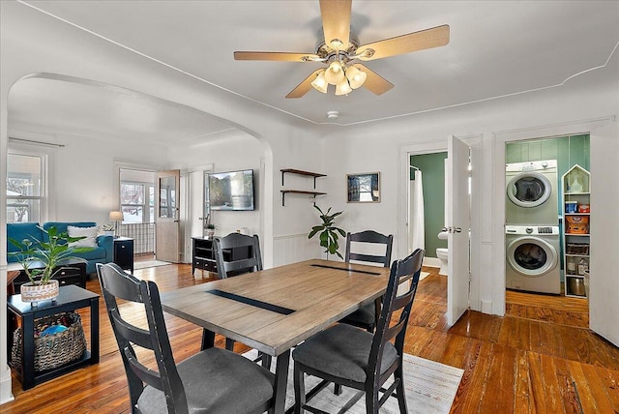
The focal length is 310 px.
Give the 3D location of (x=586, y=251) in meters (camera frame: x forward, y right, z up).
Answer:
(4.04, 3.64, -0.59)

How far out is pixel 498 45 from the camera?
215cm

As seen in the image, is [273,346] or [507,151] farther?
[507,151]

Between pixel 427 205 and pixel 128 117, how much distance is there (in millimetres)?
5460

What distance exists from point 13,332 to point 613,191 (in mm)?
5151

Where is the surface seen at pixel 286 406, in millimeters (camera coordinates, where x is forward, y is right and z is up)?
(1876, -139, -1220)

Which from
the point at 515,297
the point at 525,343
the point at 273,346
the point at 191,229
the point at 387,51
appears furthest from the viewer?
the point at 191,229

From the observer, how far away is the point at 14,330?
2.38 metres

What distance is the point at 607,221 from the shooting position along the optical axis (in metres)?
2.79

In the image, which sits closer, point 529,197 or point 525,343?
point 525,343

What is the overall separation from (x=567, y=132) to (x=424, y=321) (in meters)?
2.43

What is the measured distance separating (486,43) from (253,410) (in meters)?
2.56

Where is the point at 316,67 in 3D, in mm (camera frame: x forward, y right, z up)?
(2520, 60, 1147)

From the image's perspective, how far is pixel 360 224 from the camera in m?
4.53

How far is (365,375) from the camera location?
1396mm

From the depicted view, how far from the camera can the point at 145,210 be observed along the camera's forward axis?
7.78m

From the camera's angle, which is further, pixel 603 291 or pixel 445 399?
pixel 603 291

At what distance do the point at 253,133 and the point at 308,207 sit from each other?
57.4 inches

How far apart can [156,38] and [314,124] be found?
236 cm

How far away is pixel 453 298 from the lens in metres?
3.12

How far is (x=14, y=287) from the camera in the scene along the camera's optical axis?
377 cm

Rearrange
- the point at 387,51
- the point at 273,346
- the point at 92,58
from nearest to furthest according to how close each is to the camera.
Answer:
the point at 273,346
the point at 387,51
the point at 92,58

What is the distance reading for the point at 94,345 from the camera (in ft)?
7.72
